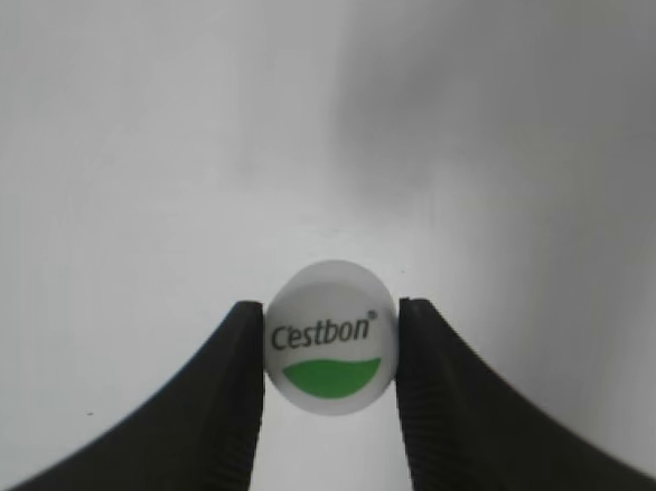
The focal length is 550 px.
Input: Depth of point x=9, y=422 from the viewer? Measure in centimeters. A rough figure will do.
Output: 21cm.
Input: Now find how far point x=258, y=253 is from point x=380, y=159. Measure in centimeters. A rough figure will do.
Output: 5cm.
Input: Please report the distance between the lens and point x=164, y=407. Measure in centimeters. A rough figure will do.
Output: 8cm.
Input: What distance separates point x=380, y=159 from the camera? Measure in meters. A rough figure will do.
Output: 0.16m.
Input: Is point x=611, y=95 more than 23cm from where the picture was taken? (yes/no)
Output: No.
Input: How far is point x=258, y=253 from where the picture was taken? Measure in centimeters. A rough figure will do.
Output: 17cm.
